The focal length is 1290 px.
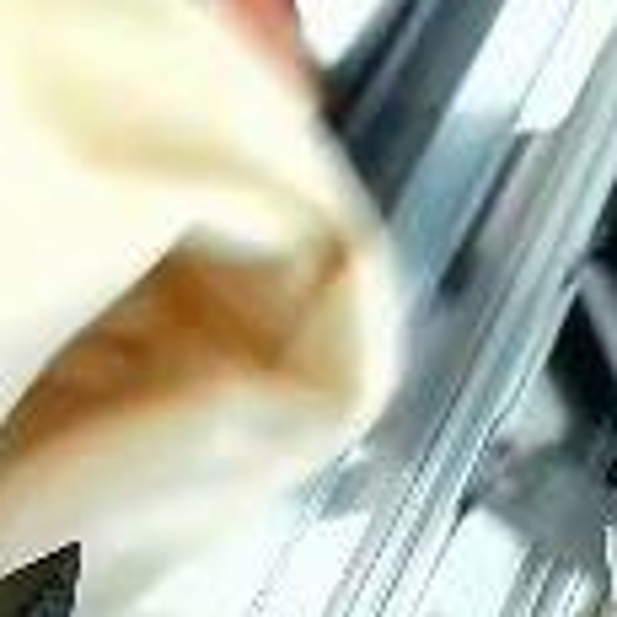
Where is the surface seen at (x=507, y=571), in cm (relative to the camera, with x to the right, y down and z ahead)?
(8.8, 11.7, 56.6)

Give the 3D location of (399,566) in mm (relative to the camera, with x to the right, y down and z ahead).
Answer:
(35, 98, 484)

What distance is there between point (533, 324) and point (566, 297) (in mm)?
26

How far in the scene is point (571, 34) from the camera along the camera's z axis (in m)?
0.571

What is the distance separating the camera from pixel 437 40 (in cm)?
49.7

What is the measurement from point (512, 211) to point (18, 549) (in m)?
0.283

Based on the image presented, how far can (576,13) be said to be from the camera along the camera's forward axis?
57.2cm

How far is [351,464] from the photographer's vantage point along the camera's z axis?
18.11 inches

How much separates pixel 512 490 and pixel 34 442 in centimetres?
22.2

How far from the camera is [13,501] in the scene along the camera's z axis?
330 millimetres

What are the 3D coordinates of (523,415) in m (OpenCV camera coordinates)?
(0.089, 0.044, 0.529)

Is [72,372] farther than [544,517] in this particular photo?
No

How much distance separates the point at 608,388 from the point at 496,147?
0.494 feet

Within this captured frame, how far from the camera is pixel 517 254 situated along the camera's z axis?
54.4 cm

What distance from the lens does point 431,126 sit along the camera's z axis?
0.490 metres

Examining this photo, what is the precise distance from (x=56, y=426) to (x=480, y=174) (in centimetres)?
23.5

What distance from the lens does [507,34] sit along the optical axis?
1.717 feet

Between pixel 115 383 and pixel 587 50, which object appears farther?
pixel 587 50

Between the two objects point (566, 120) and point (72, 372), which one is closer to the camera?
point (72, 372)

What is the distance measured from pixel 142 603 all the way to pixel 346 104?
0.190 m

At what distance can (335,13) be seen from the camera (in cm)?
44.6
